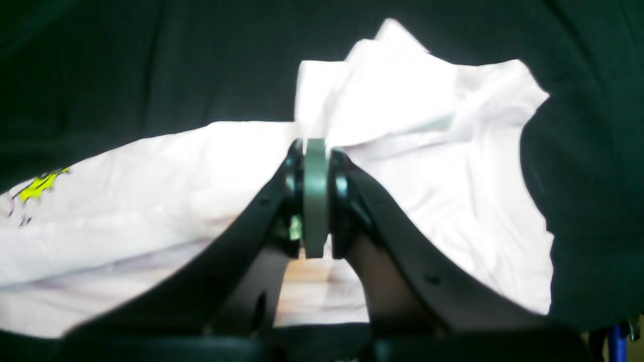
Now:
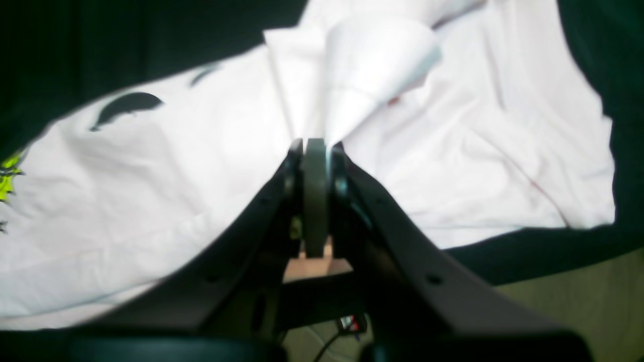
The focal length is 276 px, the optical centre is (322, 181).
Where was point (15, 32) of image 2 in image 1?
[93, 61]
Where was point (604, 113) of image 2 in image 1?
[546, 230]
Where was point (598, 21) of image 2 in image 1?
[550, 164]
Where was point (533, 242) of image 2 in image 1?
hidden
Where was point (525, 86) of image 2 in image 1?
[493, 199]
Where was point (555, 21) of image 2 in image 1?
[520, 157]
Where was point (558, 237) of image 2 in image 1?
hidden
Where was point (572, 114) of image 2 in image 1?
[523, 227]
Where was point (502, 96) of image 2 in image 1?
[476, 203]
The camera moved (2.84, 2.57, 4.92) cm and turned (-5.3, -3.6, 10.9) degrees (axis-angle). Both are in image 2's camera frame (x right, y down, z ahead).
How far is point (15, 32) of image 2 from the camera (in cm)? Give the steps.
Match in image 1: (93, 61)
Lens distortion: too large to triangulate
Depth by eye ≈ 22.9 cm
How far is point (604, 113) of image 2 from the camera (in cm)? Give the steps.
Match in image 1: (546, 230)
Lens distortion: small
Without the rotation = (546, 230) rotated by (5.3, 3.6, -10.9) degrees = (578, 159)
Shift in y = 159 − 113 = 46 px
Pixels from centre = 159 − 181 = -22 px
Depth = (focal length × move down − pixels from centre × move ahead) / shift = (276 × 2.57 − (-22) × 4.92) / 46 = (709.32 − (-108.24)) / 46 = 817.56 / 46 = 17.8 cm
